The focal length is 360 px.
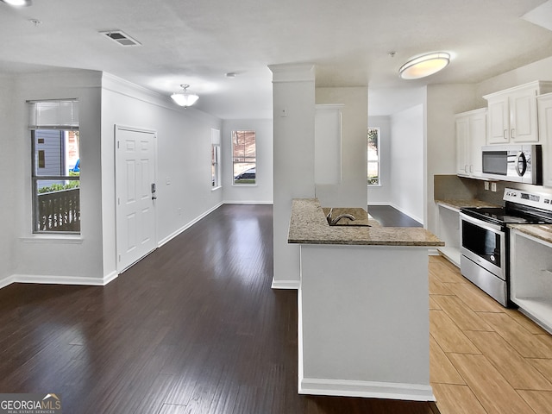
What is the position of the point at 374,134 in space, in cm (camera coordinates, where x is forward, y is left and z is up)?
(1065, -294, 217)

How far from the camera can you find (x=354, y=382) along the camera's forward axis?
224 cm

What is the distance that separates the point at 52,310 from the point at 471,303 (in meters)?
4.35

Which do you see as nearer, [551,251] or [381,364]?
[381,364]

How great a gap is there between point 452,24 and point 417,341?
2480 mm

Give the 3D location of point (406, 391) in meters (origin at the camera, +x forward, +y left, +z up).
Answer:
(2.20, -0.80, -1.13)

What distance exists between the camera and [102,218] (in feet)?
14.6

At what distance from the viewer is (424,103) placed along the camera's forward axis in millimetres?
5414

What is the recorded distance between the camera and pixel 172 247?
6.21 metres

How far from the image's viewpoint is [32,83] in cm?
440

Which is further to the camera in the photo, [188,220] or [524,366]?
[188,220]

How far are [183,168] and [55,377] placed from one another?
5.32 m

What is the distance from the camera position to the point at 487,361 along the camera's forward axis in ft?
8.65

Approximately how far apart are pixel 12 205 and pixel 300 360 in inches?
164

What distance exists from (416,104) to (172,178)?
5485 mm

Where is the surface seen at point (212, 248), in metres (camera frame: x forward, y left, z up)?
(6.14, 1.09, -0.72)

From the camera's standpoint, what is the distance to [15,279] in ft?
15.0

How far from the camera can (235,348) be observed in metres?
2.90

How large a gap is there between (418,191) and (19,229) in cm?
755

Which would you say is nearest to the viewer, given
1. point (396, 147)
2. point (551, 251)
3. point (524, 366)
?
point (524, 366)

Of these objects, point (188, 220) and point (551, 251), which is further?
point (188, 220)

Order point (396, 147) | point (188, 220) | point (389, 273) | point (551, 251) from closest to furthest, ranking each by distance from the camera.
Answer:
point (389, 273) < point (551, 251) < point (188, 220) < point (396, 147)

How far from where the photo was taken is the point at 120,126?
4.77 m
